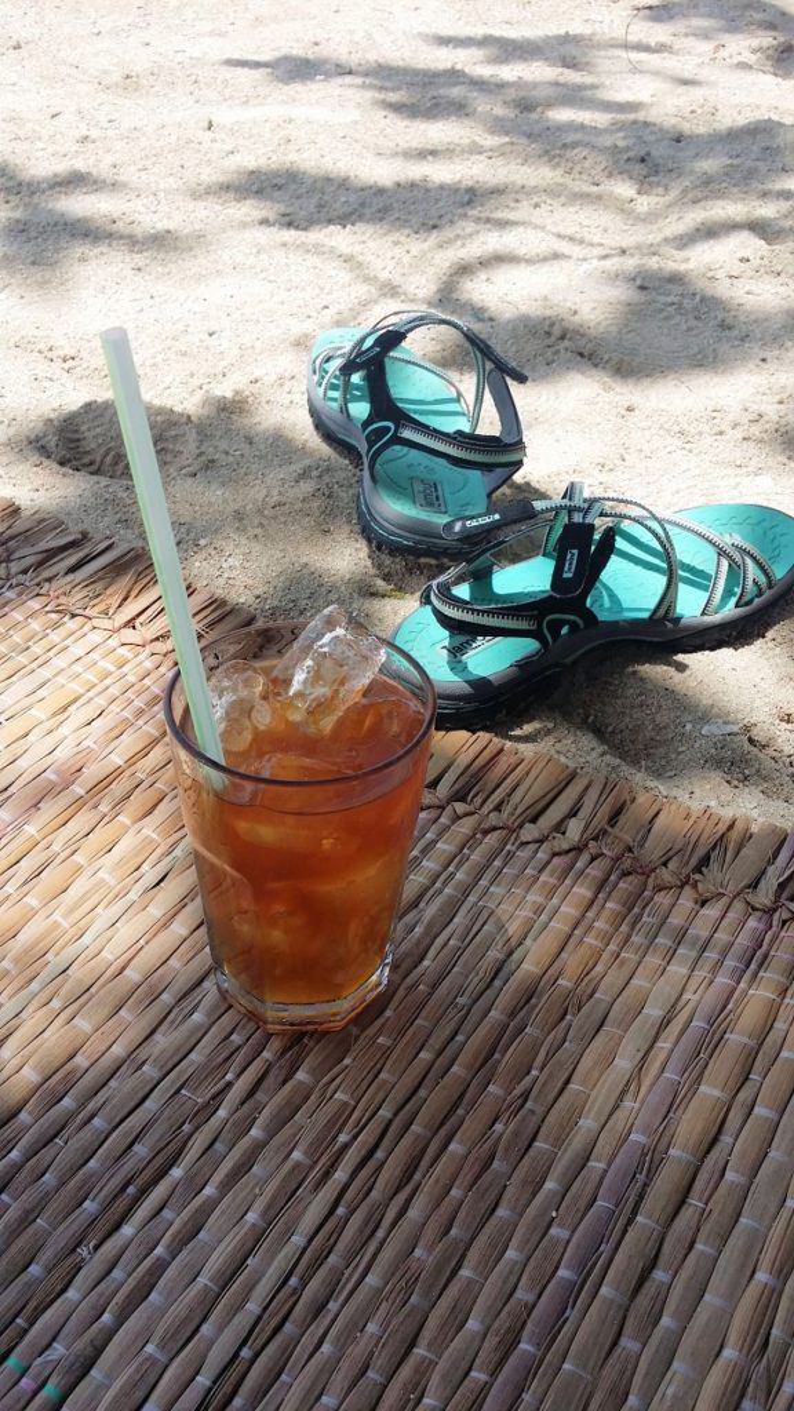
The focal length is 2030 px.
distance between the glass rim at (295, 781) and the ice cube at (326, 670) (cm): 6
estimated depth of the teal sandal at (412, 429) (cm): 116
the ice cube at (326, 670) width (cm): 3
the glass of iced tea at (301, 816) to the teal sandal at (412, 429) straight line (cm): 60
true length of the glass rim (cm): 8
the teal sandal at (412, 429) est. width (cm): 10
